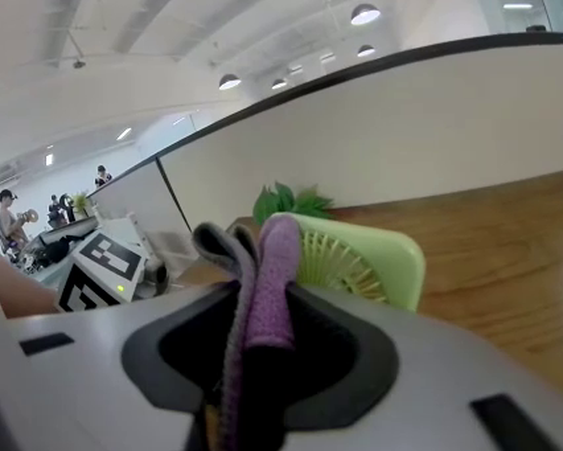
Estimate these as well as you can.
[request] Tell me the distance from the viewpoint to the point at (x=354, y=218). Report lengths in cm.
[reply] About 39.3 centimetres.
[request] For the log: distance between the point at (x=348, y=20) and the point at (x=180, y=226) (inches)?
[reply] About 220.6 inches.
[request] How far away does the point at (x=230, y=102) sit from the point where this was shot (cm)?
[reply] About 496.8 centimetres.
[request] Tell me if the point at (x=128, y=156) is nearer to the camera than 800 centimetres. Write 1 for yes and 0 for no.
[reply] 1
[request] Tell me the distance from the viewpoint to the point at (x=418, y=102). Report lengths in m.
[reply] About 0.271 metres.
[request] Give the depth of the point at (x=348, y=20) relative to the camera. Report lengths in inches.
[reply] About 119.6 inches.
